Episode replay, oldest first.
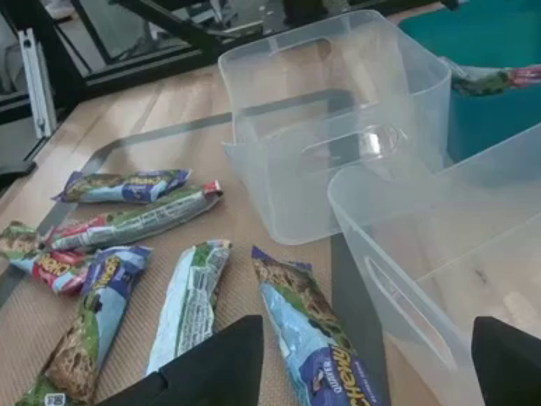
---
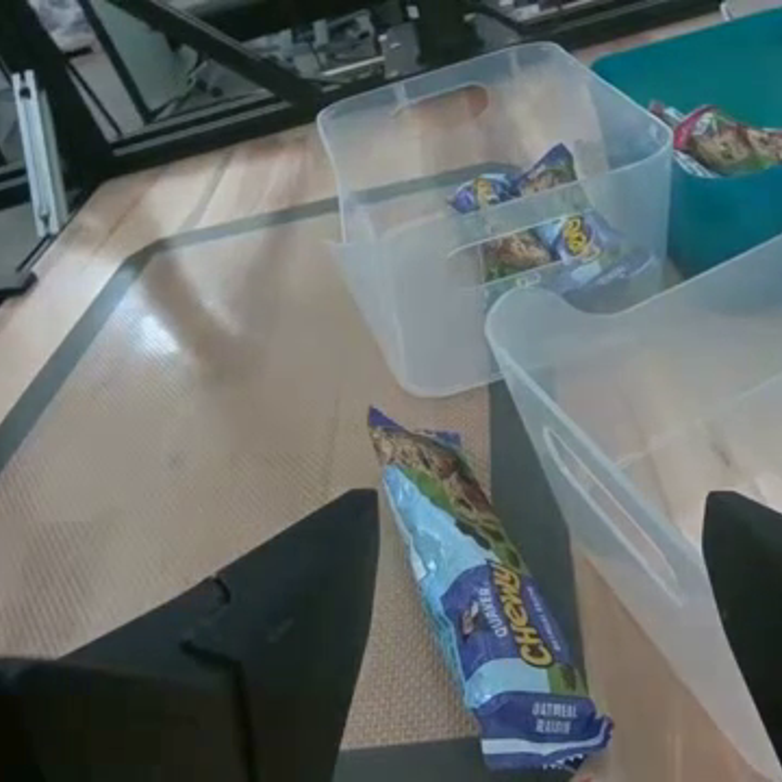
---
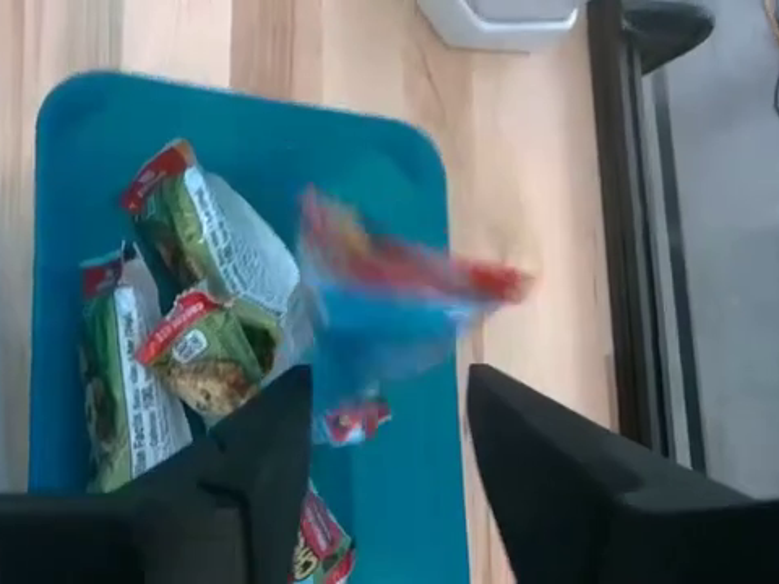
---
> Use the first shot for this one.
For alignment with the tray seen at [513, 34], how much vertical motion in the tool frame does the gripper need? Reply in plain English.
Should be 9.7 centimetres up.
